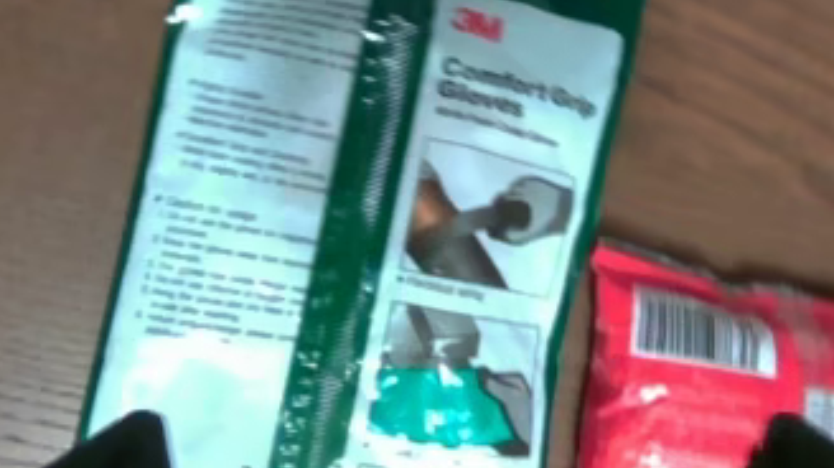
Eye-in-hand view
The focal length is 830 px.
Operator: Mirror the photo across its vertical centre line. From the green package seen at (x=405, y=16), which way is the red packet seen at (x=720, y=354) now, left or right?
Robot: left
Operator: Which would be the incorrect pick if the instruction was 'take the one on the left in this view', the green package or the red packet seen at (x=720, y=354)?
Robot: the red packet
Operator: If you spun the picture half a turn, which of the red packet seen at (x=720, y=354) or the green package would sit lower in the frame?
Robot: the green package
